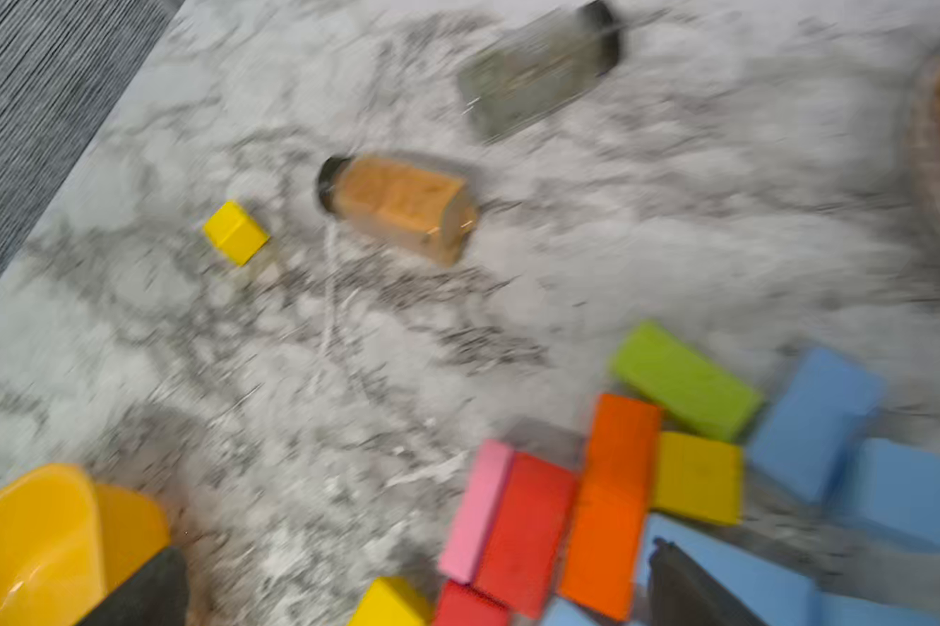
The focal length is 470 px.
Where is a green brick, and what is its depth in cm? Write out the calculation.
Location: (707, 398)
Edges: (668, 410), (703, 356)
Apparent size = √((703 − 668)² + (410 − 356)²) = 64 px
Real size ≈ 3.1 cm
Distance = focal length × real size / apparent size = 470 × 3.1 / 64 = 22.8 cm
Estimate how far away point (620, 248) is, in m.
0.287
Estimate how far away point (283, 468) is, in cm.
30.1
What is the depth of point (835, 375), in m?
0.213
